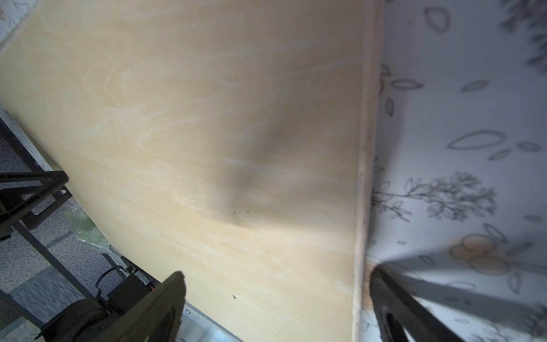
Query: Depth reading at the spot at x=155, y=140 in millimetres?
Result: 106 mm
Query: More than 260 mm between the camera and the spot at x=286, y=273? True or false?
Result: False
Query: Check: the spot at x=174, y=154 nearer than 200 mm to camera? True or false?
Result: True
Query: What is the depth value of the spot at x=479, y=282 in millimetres?
Result: 71 mm
Query: distance camera the spot at x=138, y=203
[millimetres]
Result: 171 mm
Query: What depth would a depth sensor at the camera report for the spot at x=160, y=51 in millimetres?
Result: 73 mm
Query: How far is the spot at x=132, y=242 from where the picture was taken in millimetres?
Result: 278 mm
Query: Let me check the distance from the spot at x=160, y=51 to the spot at x=479, y=282. [millimetres]
Result: 146 mm
